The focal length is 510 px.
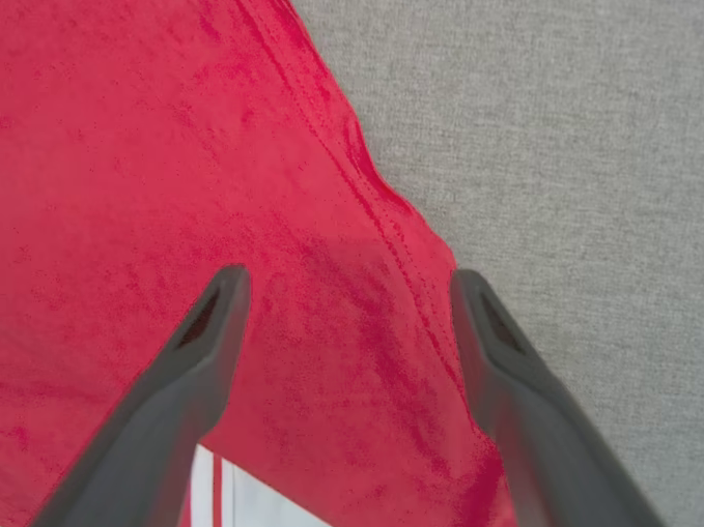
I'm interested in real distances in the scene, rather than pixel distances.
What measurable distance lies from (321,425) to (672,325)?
0.131 meters

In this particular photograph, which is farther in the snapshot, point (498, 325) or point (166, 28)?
point (166, 28)

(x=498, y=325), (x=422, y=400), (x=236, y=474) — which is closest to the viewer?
(x=498, y=325)

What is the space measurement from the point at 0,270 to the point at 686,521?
0.275 meters

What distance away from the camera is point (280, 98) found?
18.0 cm

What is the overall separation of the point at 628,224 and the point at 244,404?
0.492 feet

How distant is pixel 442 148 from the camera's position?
0.605 ft

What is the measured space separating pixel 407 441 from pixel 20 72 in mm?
198

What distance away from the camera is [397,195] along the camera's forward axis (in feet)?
0.585

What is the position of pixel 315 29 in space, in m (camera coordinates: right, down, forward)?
(-0.013, -0.087, 0.182)

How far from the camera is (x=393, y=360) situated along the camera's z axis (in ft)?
0.552

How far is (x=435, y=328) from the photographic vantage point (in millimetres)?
165

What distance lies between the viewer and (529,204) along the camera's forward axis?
7.30 inches

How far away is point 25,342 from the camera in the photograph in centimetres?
18.9

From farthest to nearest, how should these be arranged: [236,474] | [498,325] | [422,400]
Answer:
1. [236,474]
2. [422,400]
3. [498,325]

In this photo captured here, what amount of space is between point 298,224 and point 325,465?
8.1 cm

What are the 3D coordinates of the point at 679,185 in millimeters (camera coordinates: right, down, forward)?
(117, -28, 184)

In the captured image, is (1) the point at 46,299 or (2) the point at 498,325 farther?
(1) the point at 46,299

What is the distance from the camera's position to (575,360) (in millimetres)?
191

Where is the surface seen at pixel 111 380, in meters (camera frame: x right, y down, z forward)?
(-0.089, 0.043, 0.186)

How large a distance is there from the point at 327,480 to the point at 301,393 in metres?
0.030

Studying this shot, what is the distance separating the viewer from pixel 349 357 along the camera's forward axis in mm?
171
